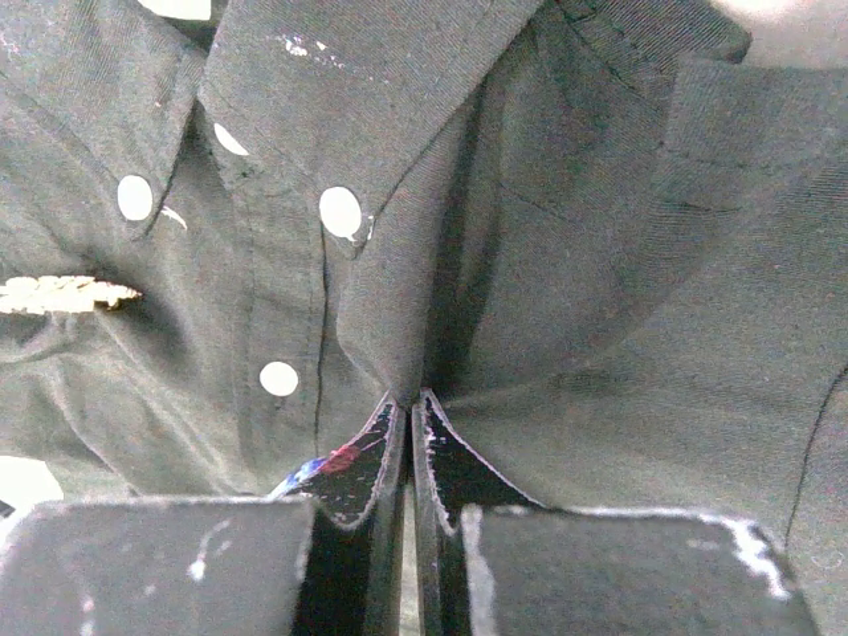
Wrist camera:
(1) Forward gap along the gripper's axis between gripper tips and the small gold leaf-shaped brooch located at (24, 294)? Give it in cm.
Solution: 4.9 cm from the fingertips.
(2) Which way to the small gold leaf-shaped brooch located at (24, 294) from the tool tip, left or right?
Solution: Looks like left.
